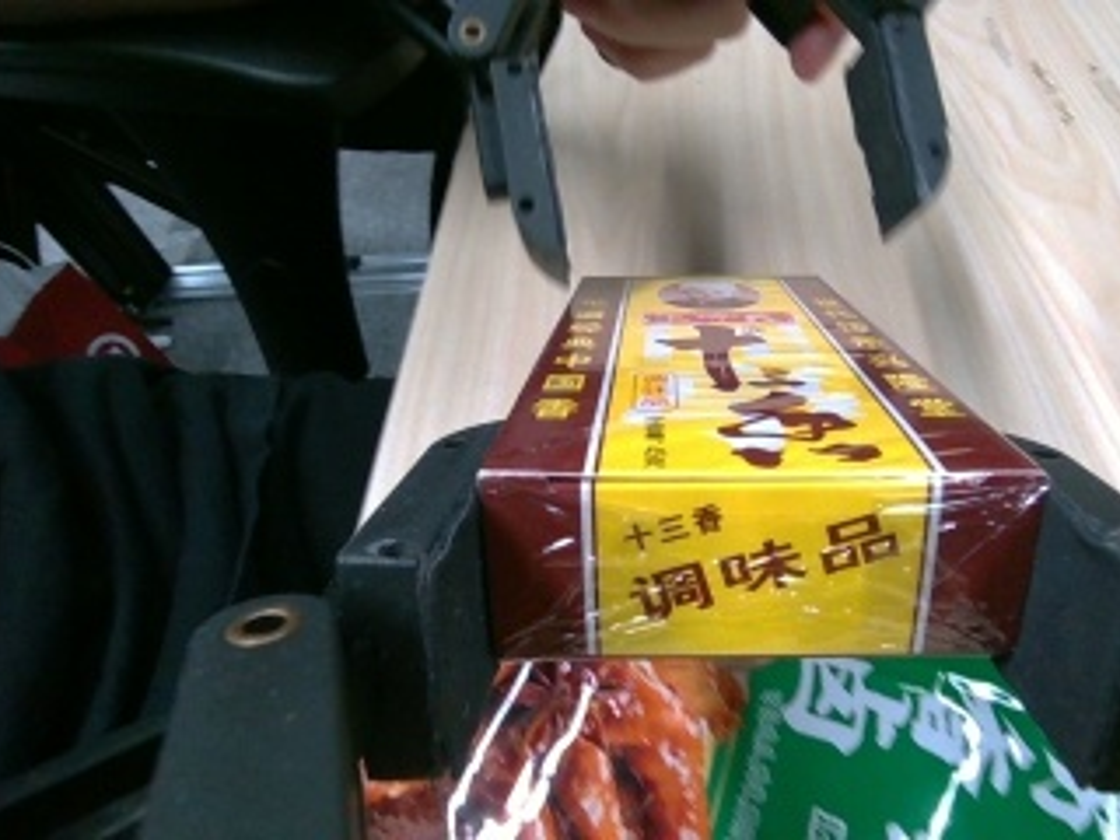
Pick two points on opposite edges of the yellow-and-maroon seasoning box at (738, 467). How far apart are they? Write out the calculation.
True size ≈ 5.6 cm
Edge pixels: (484, 467), (1037, 467)
Apparent size = 1037 - 484 = 553 px
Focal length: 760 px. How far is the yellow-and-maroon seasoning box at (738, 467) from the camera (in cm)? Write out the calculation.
Distance from the camera = focal length · true size / apparent size = 760 · 5.6 / 553 = 7.7 cm
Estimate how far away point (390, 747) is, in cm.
6.8
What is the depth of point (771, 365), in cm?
11.2
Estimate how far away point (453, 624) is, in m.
0.070
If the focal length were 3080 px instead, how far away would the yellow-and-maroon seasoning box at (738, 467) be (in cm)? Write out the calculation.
Distance from the camera = focal length · true size / apparent size = 3080 · 5.6 / 553 = 31.2 cm
